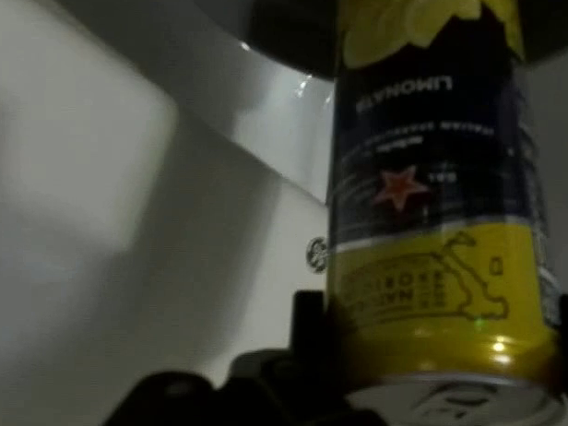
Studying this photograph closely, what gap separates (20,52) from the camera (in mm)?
233

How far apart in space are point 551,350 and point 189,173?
167 millimetres

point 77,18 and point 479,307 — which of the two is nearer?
point 479,307

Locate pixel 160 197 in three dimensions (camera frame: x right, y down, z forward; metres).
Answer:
(-0.047, -0.006, 0.263)

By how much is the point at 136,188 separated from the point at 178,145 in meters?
0.025

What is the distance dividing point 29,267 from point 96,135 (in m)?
0.052

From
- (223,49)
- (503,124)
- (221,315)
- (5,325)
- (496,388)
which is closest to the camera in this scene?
(496,388)

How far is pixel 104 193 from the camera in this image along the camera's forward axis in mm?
249

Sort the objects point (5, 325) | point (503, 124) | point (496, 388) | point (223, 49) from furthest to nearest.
1. point (223, 49)
2. point (5, 325)
3. point (503, 124)
4. point (496, 388)

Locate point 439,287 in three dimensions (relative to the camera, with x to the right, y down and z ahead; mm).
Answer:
(33, 16, 143)

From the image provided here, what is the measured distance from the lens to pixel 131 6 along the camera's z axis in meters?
0.324

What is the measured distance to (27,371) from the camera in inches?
9.23

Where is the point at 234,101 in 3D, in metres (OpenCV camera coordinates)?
(-0.025, -0.058, 0.360)

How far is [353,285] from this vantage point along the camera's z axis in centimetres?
15.4

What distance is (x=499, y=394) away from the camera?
0.458ft

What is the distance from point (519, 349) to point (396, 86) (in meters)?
0.073

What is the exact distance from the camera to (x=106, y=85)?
25.1 cm

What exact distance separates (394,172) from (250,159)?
0.138 metres

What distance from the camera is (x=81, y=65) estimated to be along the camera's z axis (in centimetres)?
24.5

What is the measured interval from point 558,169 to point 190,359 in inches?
8.23

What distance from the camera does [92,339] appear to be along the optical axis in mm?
248

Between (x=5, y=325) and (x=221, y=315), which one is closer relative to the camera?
(x=5, y=325)

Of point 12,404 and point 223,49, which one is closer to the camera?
point 12,404
